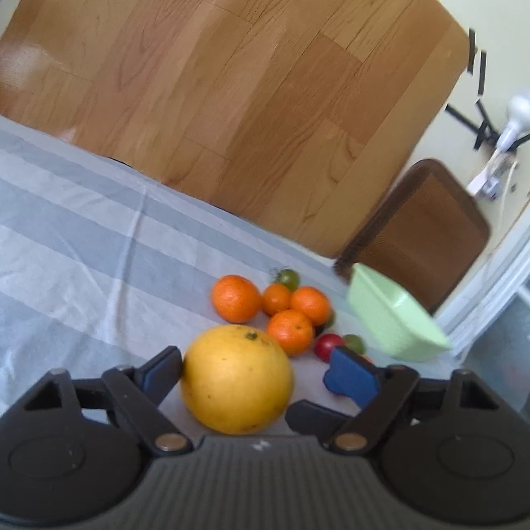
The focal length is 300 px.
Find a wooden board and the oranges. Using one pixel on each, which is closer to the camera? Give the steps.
Wooden board: pixel (233, 102), depth ~ 40.1 cm
Oranges: pixel (290, 330), depth ~ 24.0 cm
Comparison: 24.0 < 40.1
Closer to the camera: oranges
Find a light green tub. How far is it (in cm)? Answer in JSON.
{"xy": [396, 322], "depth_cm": 36.1}
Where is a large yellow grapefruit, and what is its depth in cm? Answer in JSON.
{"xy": [237, 379], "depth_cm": 13.2}
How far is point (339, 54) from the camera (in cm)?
37.1
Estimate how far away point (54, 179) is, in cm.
25.0
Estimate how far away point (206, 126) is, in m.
0.416
